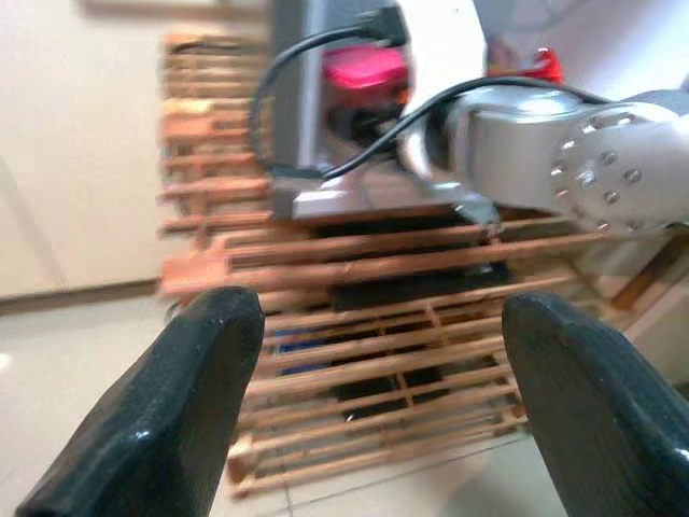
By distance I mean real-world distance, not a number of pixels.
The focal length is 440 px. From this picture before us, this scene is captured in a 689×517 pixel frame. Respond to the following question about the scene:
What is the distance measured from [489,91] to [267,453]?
2.440ft

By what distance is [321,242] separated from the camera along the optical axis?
1.262 ft

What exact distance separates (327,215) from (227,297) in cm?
31.0

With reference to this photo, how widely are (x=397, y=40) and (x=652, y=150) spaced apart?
0.468 ft

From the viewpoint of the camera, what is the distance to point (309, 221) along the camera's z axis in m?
0.394

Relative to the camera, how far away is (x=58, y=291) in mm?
852

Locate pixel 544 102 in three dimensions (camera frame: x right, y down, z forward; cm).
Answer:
(9.2, -7.5, 20.5)

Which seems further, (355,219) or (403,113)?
(355,219)

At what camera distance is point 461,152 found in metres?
0.235

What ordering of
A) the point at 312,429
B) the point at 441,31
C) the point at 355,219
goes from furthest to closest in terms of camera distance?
the point at 312,429 > the point at 355,219 > the point at 441,31

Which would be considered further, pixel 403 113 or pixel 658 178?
pixel 403 113

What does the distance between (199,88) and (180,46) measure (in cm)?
9.9

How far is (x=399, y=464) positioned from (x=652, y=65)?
2.507 ft

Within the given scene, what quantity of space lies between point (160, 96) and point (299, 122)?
42.3cm

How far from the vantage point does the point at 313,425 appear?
0.753 m

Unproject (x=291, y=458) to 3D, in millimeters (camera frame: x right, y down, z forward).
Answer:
(-109, 367, 806)

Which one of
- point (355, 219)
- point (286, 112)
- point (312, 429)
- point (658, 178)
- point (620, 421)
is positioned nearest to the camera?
point (620, 421)

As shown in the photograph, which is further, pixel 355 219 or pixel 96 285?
pixel 96 285

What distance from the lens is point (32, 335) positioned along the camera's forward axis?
91.2cm

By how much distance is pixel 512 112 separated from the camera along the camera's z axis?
0.206 meters

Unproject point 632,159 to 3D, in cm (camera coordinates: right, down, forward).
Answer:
(11.3, -4.0, 17.2)

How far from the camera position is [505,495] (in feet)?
2.753

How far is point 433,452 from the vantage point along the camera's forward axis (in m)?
0.879
